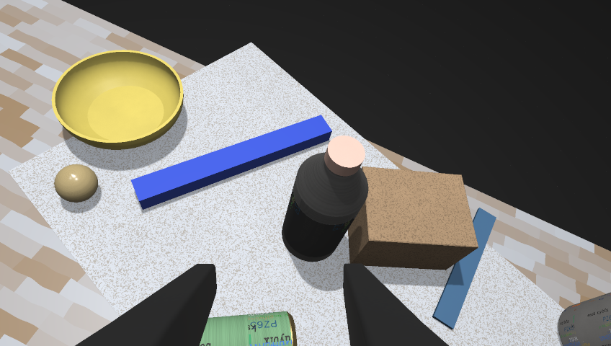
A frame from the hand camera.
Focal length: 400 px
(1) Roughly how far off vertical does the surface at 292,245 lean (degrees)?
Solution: 0
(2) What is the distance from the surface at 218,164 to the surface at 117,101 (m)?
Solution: 0.16
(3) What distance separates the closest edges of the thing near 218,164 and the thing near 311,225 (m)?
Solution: 0.07
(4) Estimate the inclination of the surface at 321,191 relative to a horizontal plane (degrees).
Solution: 59
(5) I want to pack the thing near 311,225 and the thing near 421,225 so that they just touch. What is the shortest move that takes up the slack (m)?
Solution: 0.01
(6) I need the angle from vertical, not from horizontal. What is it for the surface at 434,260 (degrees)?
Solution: 0
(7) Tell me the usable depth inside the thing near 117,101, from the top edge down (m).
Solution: 0.03
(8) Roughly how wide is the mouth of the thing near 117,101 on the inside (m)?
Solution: 0.13
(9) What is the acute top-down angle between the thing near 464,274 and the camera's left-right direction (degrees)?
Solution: 58
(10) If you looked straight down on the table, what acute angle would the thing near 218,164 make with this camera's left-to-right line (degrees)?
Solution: 29
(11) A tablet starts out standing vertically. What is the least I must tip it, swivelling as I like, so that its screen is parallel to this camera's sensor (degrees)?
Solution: 57
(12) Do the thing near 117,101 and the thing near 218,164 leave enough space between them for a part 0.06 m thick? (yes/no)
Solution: no
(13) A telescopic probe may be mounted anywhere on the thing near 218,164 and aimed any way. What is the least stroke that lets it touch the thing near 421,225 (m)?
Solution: 0.08
